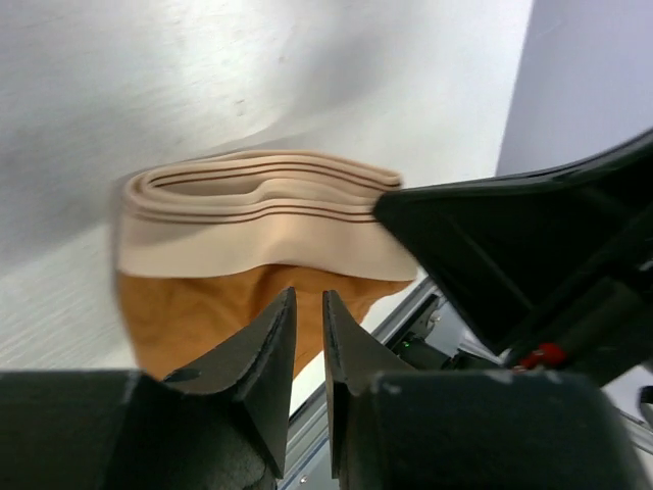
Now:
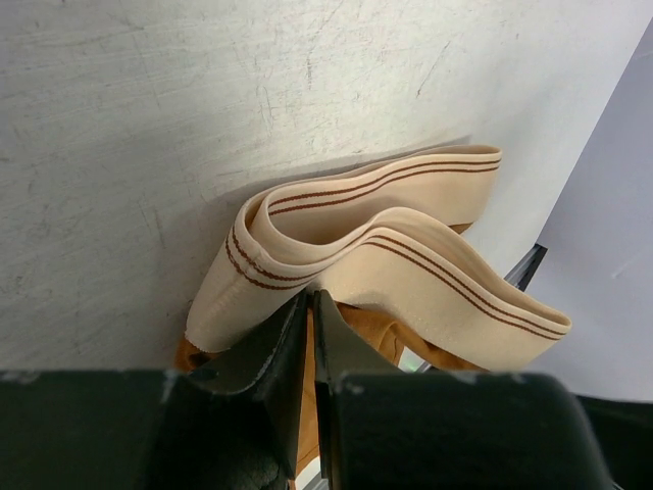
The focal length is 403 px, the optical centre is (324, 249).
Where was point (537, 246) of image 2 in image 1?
hidden
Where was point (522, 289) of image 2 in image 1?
hidden
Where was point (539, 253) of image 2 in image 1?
hidden
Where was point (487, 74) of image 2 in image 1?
[348, 44]
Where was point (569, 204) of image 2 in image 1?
[514, 172]
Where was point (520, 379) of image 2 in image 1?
on the gripper
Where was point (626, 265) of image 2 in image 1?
hidden
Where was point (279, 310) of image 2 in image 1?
on the gripper
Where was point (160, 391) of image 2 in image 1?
on the gripper
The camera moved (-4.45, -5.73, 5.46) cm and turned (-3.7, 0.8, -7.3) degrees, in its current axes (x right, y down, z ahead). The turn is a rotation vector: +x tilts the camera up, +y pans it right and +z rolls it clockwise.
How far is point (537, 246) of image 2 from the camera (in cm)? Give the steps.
In image 1: hidden, so can't triangulate
Depth by eye ≈ 61.7 cm
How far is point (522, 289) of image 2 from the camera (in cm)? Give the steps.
In image 1: hidden, so can't triangulate
Depth by eye ≈ 66.2 cm
